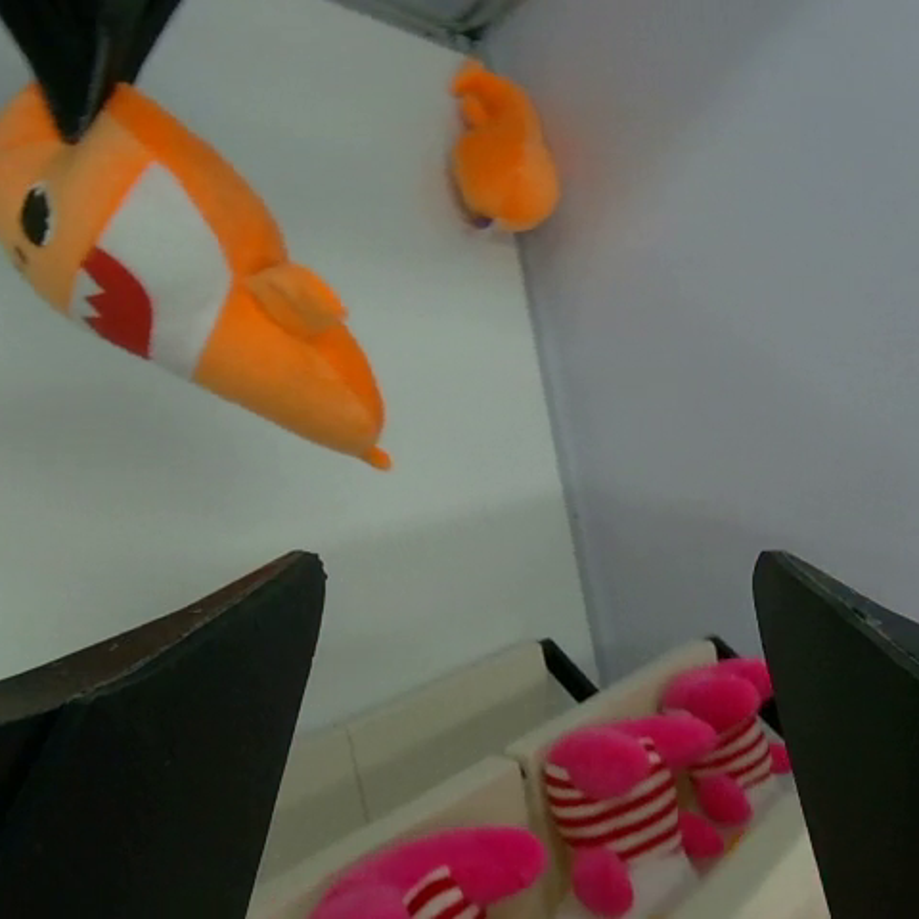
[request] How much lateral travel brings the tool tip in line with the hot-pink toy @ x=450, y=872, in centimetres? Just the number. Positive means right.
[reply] -4.4
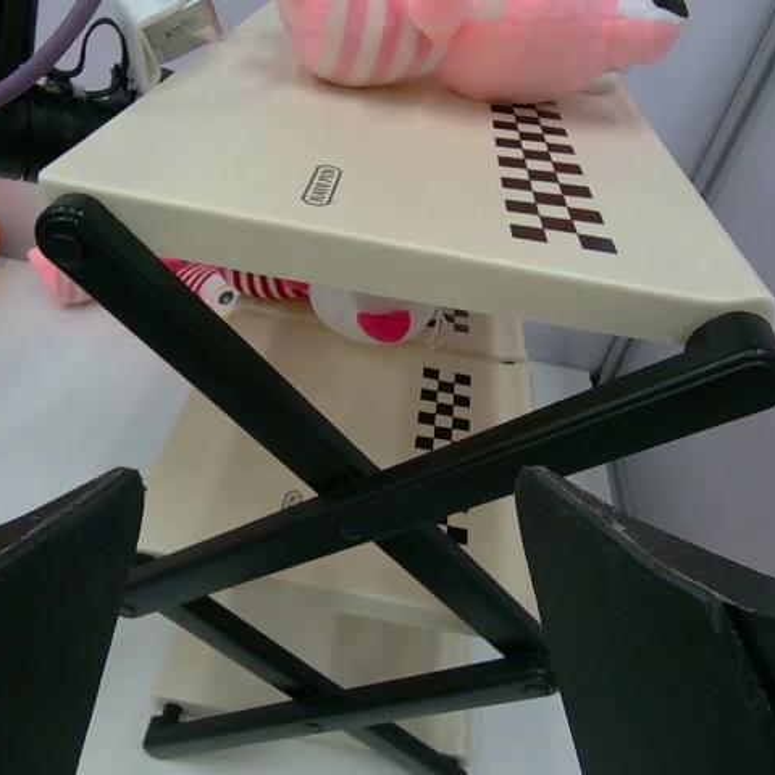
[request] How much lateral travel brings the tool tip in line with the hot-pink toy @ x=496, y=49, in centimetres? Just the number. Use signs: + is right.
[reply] 7.5
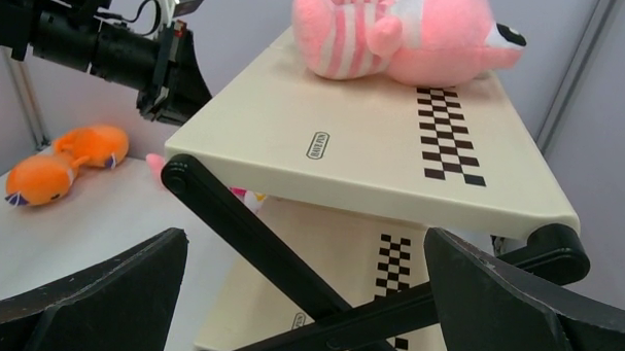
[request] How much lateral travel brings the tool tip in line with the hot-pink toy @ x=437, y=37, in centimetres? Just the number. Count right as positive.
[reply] 9.8
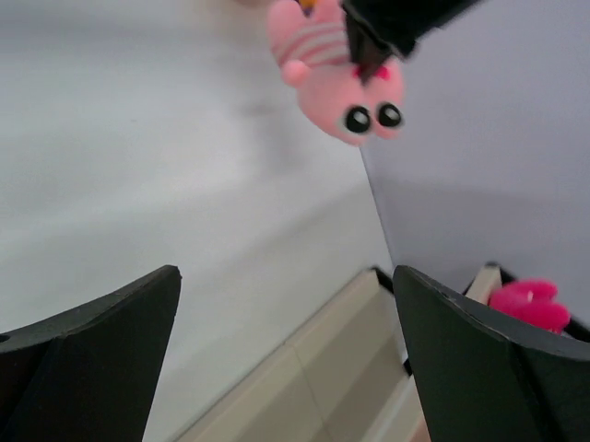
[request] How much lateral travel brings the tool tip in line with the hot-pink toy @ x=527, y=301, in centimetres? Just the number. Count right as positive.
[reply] 27.4
